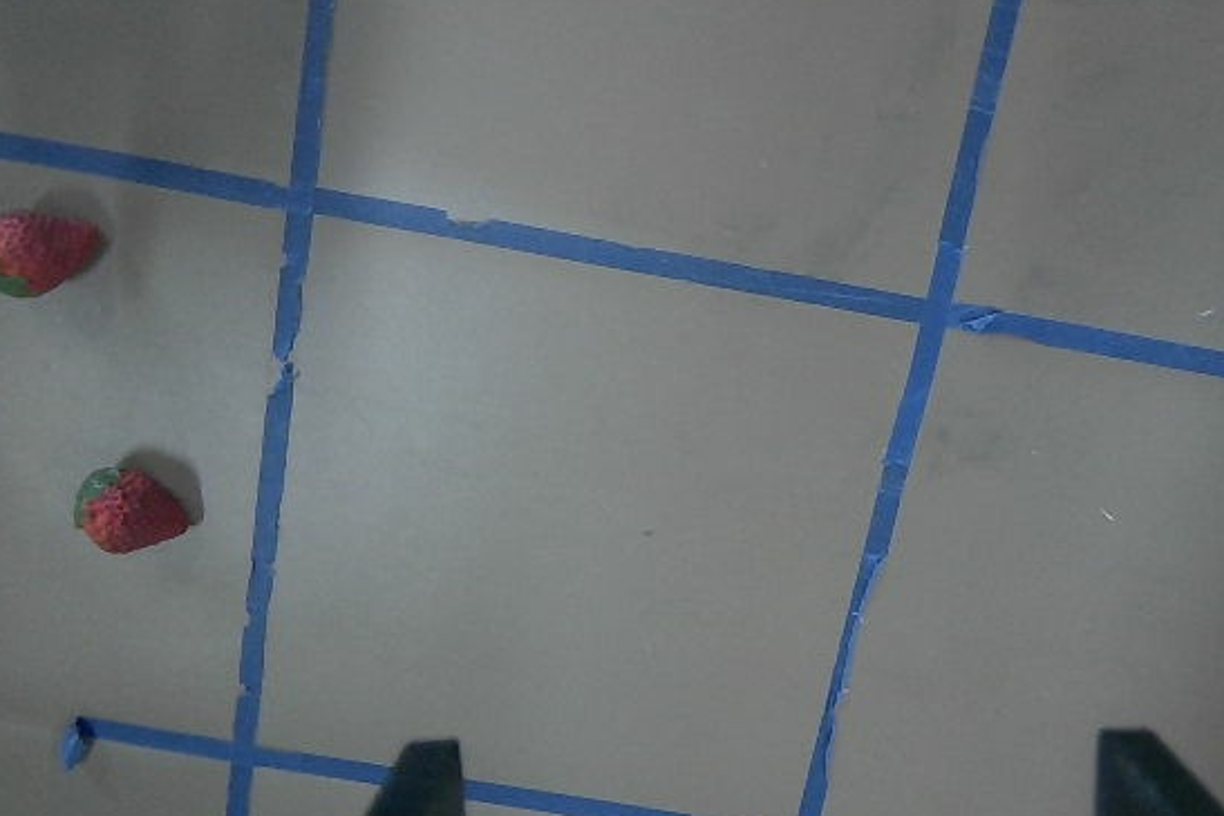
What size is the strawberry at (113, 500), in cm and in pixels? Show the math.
Physical size: about 3.5 cm
Edge pixels: (89, 476), (155, 542)
Size in the image = sqrt((155 - 89)^2 + (542 - 476)^2) = 93 px
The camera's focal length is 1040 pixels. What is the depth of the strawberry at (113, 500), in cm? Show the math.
Distance from the camera = focal length * physical size / size in the image = 1040 * 3.5 / 93 = 39.1 cm
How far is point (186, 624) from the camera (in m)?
0.425
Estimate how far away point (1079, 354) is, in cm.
40.0
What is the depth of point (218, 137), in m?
0.381
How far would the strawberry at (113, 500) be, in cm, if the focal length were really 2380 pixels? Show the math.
Distance from the camera = focal length * physical size / size in the image = 2380 * 3.5 / 93 = 89.6 cm
